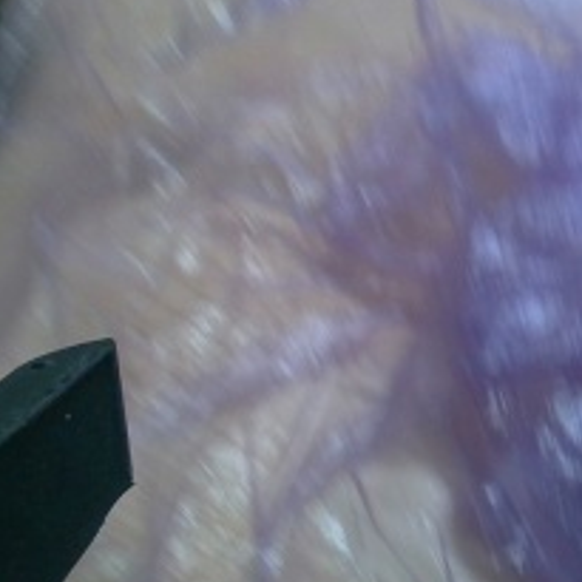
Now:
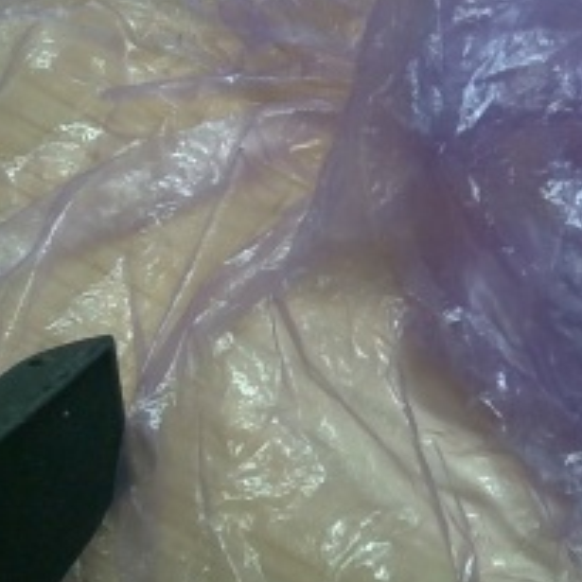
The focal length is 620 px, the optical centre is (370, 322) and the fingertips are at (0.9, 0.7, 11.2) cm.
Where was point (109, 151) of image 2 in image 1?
[234, 339]
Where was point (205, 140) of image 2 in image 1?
[307, 331]
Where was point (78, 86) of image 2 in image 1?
[212, 282]
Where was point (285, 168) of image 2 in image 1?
[368, 360]
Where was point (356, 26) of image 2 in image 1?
[425, 237]
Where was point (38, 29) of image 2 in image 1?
[182, 232]
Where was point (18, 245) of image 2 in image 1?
[166, 411]
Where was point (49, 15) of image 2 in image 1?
[190, 221]
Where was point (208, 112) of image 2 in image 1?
[310, 306]
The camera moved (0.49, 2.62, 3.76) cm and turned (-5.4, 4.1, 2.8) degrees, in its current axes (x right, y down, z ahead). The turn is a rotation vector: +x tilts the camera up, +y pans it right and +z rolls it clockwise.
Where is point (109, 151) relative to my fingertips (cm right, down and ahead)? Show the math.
Match in image 1: (234, 339)
Lens distortion: small
With the camera's turn undone = (234, 339) rotated by (5.4, -4.1, -2.8) degrees = (186, 288)
Disparity in y = 288 - 151 = 137 px
Pixels from centre = 288 - 322 = -34 px
Depth = (focal length * move down - pixels from centre * move ahead) / disparity = (620 * 2.62 - (-34) * 3.76) / 137 = (1624.4 - (-127.84)) / 137 = 1752.24 / 137 = 12.8 cm
Right of the camera = (x - centre x) * depth / focal length = (109 - 370) * 12.8 / 620 = -5.4 cm
Down from the camera = (y - centre y) * depth / focal length = (151 - 322) * 12.8 / 620 = -3.5 cm
From the fingertips = (right, down, depth) - fingertips = (-5.4, -3.5, 12.8) - (0.9, 0.7, 11.2) = (-6.3, -4.2, 1.6) cm
Between the fingers? no
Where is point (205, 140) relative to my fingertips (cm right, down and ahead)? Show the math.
Match in image 1: (307, 331)
Lens distortion: small
With the camera's turn undone = (307, 331) rotated by (5.4, -4.1, -2.8) degrees = (261, 276)
Disparity in y = 276 - 140 = 136 px
Pixels from centre = 276 - 322 = -46 px
Depth = (focal length * move down - pixels from centre * move ahead) / disparity = (620 * 2.62 - (-46) * 3.76) / 136 = (1624.4 - (-172.96)) / 136 = 1797.36 / 136 = 13.2 cm
Right of the camera = (x - centre x) * depth / focal length = (205 - 370) * 13.2 / 620 = -3.5 cm
Down from the camera = (y - centre y) * depth / focal length = (140 - 322) * 13.2 / 620 = -3.9 cm
From the fingertips = (right, down, depth) - fingertips = (-3.5, -3.9, 13.2) - (0.9, 0.7, 11.2) = (-4.4, -4.6, 2.0) cm
Between the fingers? no
